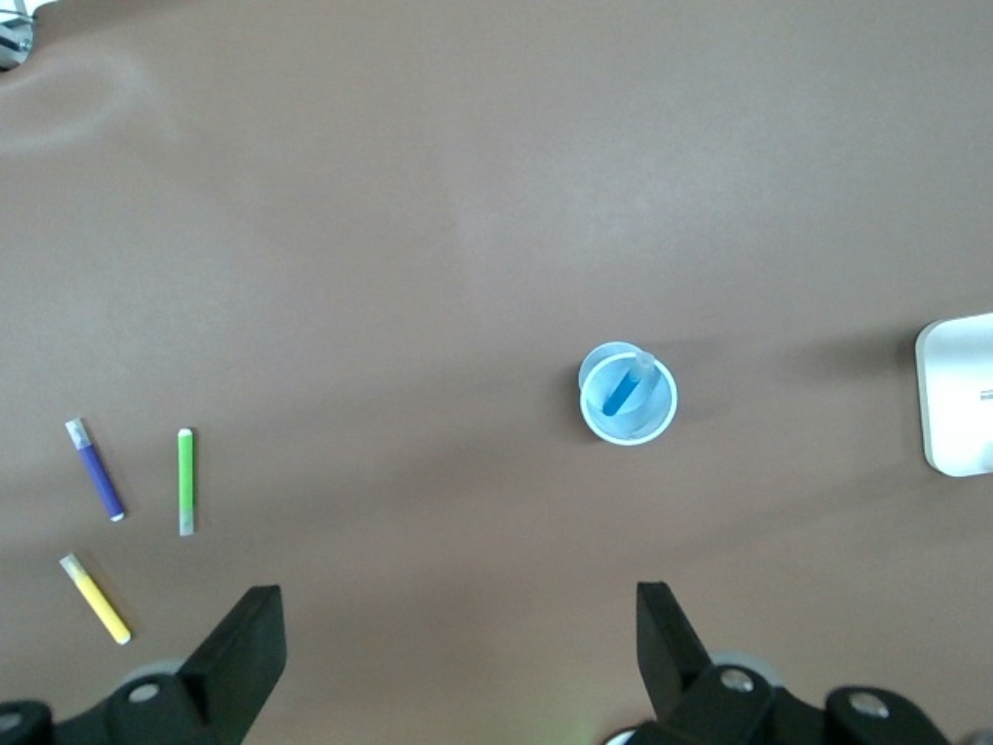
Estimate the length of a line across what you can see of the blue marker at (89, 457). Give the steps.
Real size ≈ 13.1 cm
Endpoints: (71, 421), (120, 518)
Size in pixels = √((120 - 71)² + (518 - 421)²) = 109 px
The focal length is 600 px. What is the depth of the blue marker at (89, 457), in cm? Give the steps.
Depth = focal length × real size / size in pixels = 600 × 13.1 / 109 = 72.1 cm
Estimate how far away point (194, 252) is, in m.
0.676
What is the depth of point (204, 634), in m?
0.757
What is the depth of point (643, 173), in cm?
62.2
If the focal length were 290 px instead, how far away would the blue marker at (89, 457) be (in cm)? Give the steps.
Depth = focal length × real size / size in pixels = 290 × 13.1 / 109 = 34.9 cm
